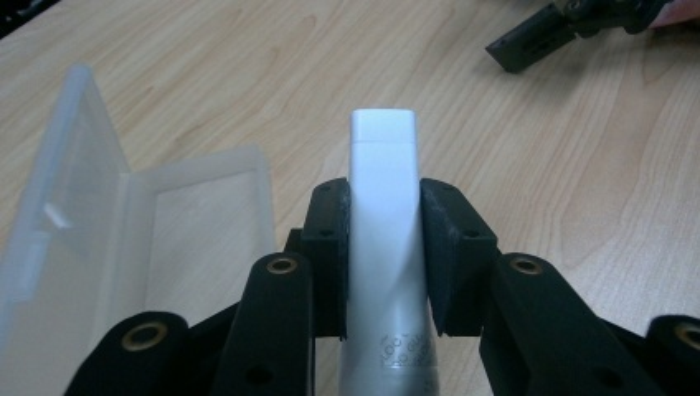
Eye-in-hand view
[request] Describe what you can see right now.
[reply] My black gripper fingers are on either side of a long white object above a wood-grain surface, with an open translucent plastic box on the left and part of another black device at the top right.
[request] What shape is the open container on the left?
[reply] Rectangular
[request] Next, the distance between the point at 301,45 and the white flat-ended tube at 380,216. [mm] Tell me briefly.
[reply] Roughly 200 mm.
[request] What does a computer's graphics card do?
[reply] It processes and renders images for display on a screen.
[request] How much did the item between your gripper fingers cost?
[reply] I can't tell what it cost from a photo.
